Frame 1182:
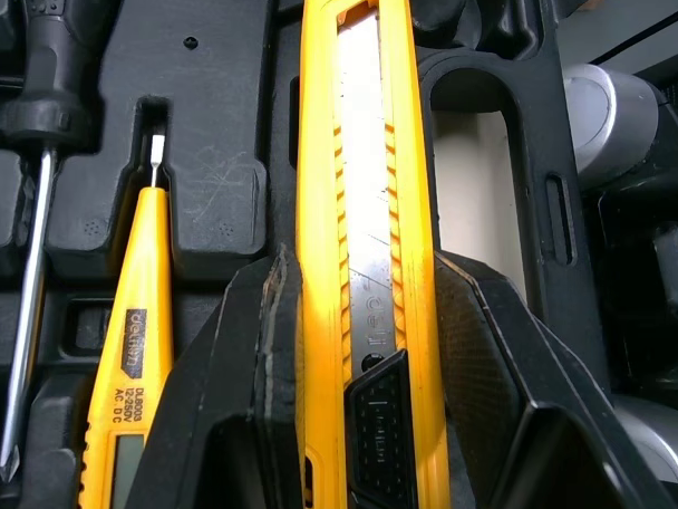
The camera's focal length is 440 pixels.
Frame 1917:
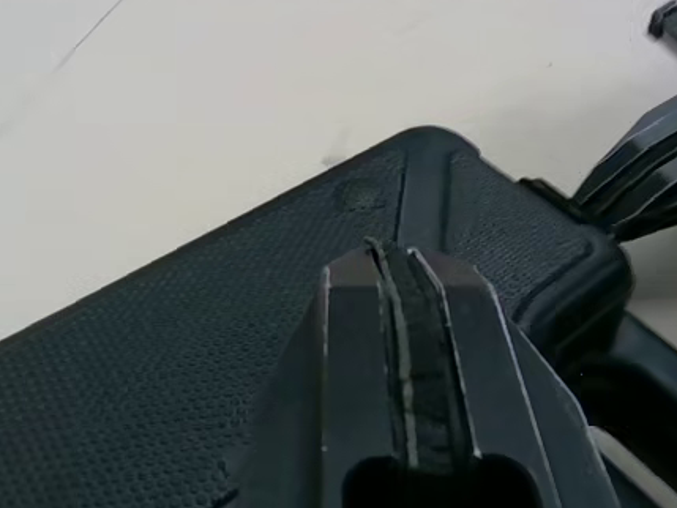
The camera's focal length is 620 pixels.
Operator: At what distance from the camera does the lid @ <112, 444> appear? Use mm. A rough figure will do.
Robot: I'd say 94 mm.
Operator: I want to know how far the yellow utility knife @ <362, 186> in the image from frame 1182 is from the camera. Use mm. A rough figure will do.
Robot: It's roughly 100 mm from the lens.
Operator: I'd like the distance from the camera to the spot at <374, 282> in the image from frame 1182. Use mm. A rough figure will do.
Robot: Its depth is about 95 mm.
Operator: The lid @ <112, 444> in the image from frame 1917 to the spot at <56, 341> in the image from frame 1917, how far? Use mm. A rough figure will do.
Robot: Best guess: 29 mm.
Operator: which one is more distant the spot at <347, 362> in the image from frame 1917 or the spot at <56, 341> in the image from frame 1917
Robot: the spot at <56, 341> in the image from frame 1917
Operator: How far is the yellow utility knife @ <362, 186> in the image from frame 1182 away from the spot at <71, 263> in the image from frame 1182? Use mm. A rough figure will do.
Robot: roughly 74 mm
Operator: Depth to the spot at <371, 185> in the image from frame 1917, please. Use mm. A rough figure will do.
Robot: Roughly 142 mm.
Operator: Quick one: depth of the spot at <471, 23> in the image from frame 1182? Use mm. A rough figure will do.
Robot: Looks like 155 mm.
